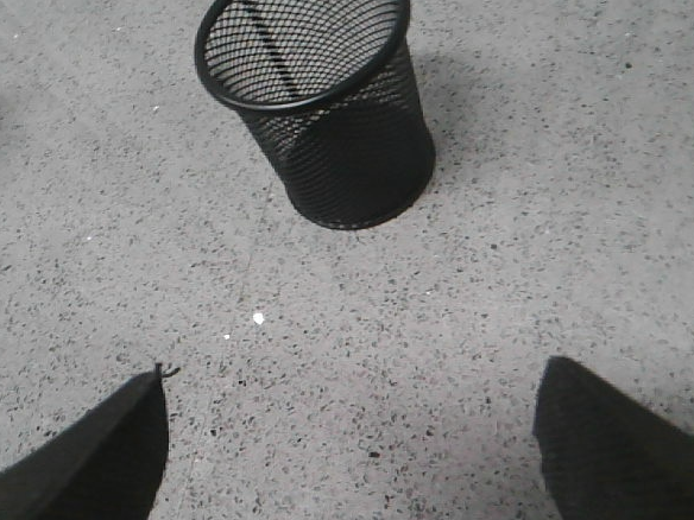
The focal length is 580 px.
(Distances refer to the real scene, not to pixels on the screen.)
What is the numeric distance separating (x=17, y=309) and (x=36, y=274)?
0.069ft

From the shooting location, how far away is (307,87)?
0.305 meters

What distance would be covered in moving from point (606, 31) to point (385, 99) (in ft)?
0.511

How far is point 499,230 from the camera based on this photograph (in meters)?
0.270

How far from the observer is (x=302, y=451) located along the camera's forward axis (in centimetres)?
24.7

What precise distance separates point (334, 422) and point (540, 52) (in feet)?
0.722

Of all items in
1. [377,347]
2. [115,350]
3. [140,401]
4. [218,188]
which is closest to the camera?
[140,401]

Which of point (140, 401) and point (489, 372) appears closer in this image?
point (140, 401)

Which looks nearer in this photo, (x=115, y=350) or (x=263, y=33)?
(x=263, y=33)

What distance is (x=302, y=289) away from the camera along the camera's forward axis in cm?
28.3

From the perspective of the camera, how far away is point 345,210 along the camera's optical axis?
280 millimetres

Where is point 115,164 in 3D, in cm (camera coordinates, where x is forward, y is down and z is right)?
(35.7, -5.8, -14.1)

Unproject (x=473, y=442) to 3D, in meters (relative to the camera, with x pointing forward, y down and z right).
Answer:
(0.231, 0.072, 0.050)

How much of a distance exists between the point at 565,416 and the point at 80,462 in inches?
3.04

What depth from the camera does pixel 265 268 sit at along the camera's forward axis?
0.967 feet

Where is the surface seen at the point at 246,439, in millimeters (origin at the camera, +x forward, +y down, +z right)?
(256, 78, -44)

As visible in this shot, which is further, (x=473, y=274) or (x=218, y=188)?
(x=218, y=188)

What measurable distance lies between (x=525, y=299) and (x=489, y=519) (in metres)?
0.089

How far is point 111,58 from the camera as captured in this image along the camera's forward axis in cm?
40.7

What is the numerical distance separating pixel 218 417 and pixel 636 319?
7.20 inches

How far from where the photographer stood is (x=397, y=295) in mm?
268

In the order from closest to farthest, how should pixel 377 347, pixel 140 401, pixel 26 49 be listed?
pixel 140 401
pixel 377 347
pixel 26 49

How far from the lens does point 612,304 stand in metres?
0.241
